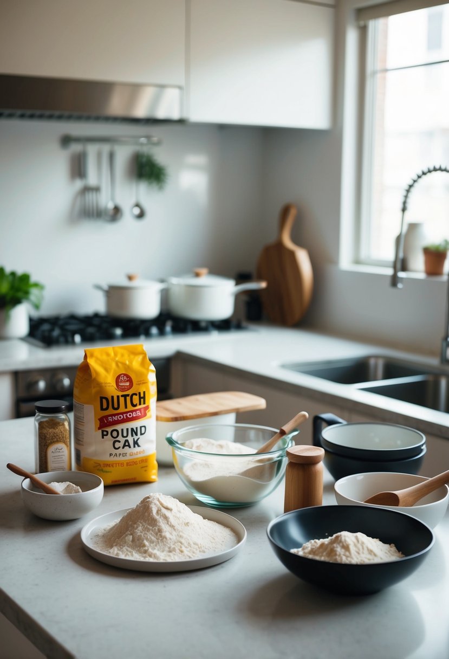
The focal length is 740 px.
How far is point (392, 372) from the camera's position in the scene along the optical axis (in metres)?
2.59

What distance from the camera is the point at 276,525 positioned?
39.4 inches

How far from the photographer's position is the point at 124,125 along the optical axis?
10.1ft

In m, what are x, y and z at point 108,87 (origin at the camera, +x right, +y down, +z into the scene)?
(-0.39, -0.82, 2.51)

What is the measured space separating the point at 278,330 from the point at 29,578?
217cm

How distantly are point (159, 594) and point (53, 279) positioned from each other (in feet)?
7.37

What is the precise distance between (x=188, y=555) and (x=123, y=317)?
1848 millimetres

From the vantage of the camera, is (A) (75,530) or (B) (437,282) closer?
(A) (75,530)

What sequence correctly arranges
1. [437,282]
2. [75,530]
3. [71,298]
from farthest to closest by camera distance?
[71,298] > [437,282] > [75,530]

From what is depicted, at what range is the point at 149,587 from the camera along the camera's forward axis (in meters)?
0.96

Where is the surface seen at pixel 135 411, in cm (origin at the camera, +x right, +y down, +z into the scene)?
(-16, 14, 130)

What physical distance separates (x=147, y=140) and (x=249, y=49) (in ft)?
1.96

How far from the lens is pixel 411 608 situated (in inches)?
35.6

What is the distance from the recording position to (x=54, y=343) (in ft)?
8.41

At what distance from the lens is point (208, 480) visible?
120cm

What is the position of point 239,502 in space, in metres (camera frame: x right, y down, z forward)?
(0.03, 0.28, 1.22)

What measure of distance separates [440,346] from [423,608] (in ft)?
5.84

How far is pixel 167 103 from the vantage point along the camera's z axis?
2629 mm

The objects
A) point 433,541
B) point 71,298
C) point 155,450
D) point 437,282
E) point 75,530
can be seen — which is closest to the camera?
point 433,541

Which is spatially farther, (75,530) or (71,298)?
(71,298)

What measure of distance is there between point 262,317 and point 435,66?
1258 mm

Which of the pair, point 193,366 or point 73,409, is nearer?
point 73,409

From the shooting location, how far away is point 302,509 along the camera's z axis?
1047mm
